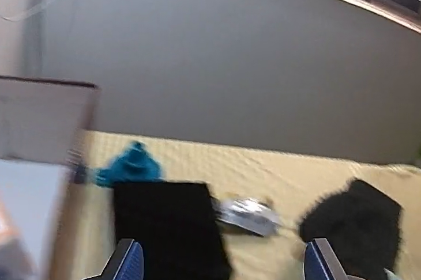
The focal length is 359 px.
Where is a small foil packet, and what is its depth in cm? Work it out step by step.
Position in the image: (247, 215)
Edges: (215, 207), (280, 223)
Apparent span = √((280 − 215)² + (223 − 207)²) = 67 px
Physical span ≈ 6.7 cm
Depth = focal length × physical span / apparent span = 359 × 6.7 / 67 = 35.9 cm
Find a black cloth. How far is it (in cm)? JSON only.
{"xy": [169, 250], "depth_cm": 28.5}
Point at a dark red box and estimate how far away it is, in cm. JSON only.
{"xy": [14, 85], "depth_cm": 28.3}
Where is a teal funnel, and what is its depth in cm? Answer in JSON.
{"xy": [132, 166], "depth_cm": 34.2}
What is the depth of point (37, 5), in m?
0.58
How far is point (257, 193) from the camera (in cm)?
39.9
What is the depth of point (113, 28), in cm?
65.9
